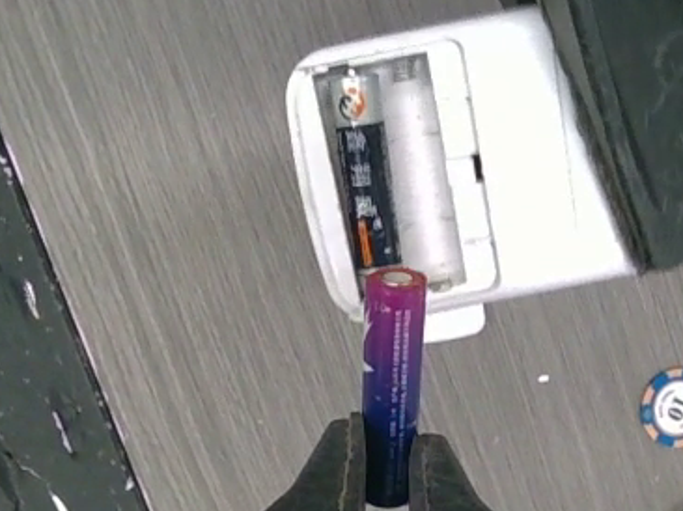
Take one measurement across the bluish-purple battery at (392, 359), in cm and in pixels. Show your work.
True size: about 4.0 cm
Endpoints: (388, 506), (396, 268)
Size in pixels = sqrt((396 - 388)^2 + (506 - 268)^2) = 238 px
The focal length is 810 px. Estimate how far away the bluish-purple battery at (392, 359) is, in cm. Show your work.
Depth = focal length * true size / size in pixels = 810 * 4.0 / 238 = 13.6 cm
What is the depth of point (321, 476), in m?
0.112
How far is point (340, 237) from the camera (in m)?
0.159
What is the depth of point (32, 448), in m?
0.336
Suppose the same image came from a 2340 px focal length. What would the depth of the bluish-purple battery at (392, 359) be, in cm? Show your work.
Depth = focal length * true size / size in pixels = 2340 * 4.0 / 238 = 39.3 cm
